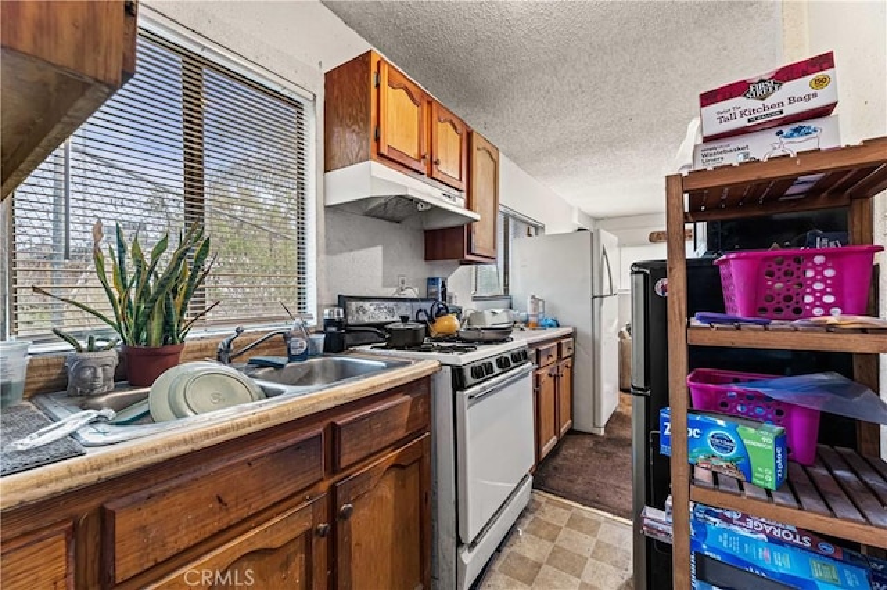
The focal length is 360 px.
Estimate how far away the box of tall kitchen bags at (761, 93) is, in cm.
78.6
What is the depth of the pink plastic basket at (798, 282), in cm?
79.5
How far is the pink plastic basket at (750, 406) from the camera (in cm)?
90.3
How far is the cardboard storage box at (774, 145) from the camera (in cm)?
78.9
